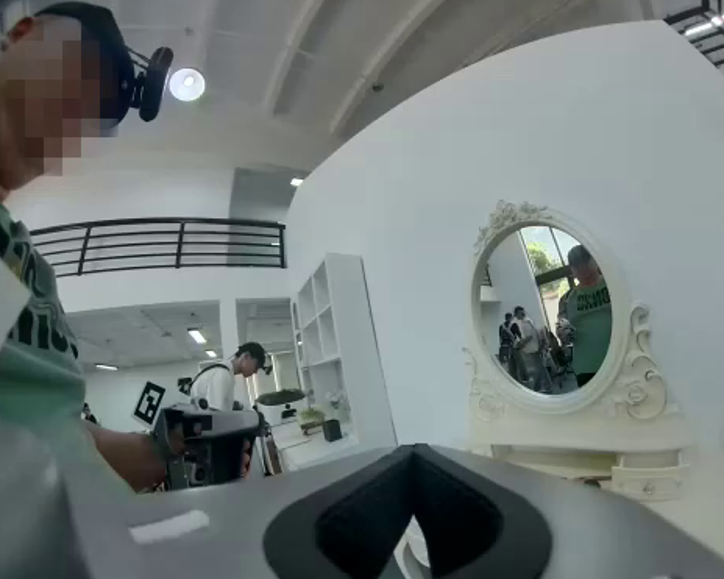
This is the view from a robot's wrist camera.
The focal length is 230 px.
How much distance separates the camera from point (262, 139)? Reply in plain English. About 4.83 metres.
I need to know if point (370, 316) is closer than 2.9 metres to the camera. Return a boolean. True
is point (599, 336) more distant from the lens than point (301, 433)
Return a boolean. False
